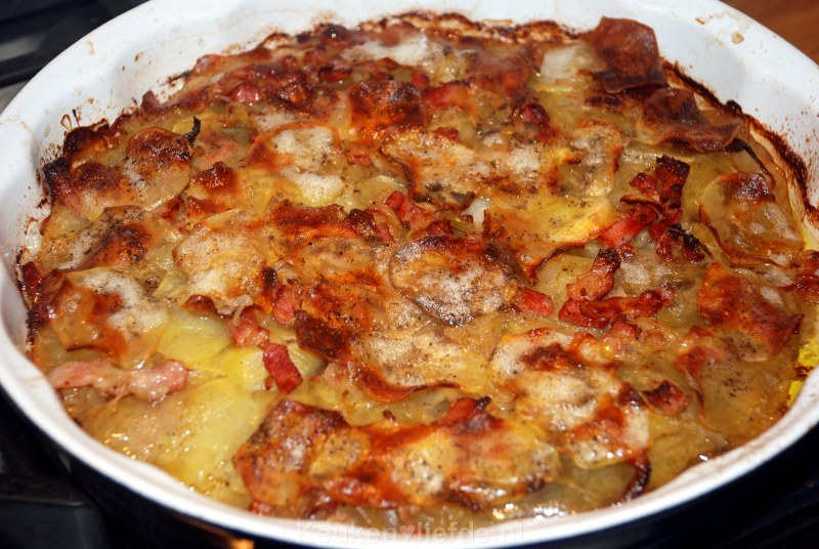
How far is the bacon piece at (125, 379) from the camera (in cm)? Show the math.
Endpoints: (48, 380), (187, 380)
Real size ≈ 4.2 cm
Apparent size = 187 − 48 = 139 px
Focal length ≈ 2120 px
Distance = focal length × real size ÷ apparent size = 2120 × 4.2 ÷ 139 = 64.1 cm
